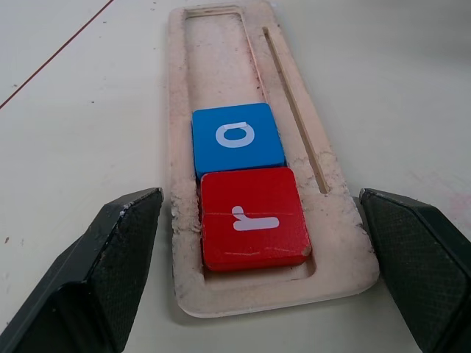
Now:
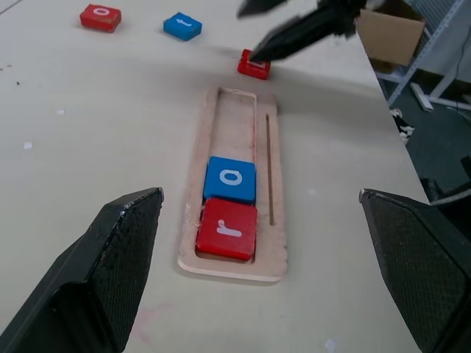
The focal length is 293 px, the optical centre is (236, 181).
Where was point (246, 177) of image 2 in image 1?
moved
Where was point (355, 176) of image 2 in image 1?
out of view
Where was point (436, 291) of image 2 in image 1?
on the gripper
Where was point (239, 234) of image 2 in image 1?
moved
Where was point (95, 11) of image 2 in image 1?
out of view
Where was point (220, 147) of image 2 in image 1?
moved
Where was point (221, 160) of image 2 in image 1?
moved
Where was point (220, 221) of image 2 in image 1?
moved
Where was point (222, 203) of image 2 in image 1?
moved
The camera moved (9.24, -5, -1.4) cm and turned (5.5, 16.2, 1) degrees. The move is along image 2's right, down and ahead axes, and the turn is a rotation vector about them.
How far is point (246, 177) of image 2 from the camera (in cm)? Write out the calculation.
In image 1: it moved, so can't triangulate
Estimated depth ≈ 18.2 cm
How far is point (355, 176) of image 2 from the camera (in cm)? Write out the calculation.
In image 1: out of view, so can't triangulate
Estimated depth ≈ 22.0 cm
